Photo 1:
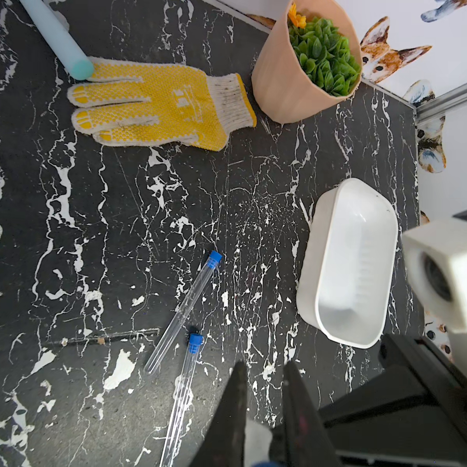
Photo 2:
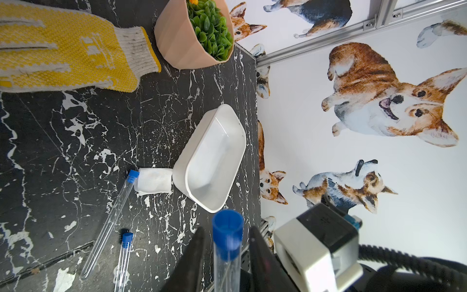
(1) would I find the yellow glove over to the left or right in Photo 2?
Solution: left
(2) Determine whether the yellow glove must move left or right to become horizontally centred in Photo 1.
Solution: right
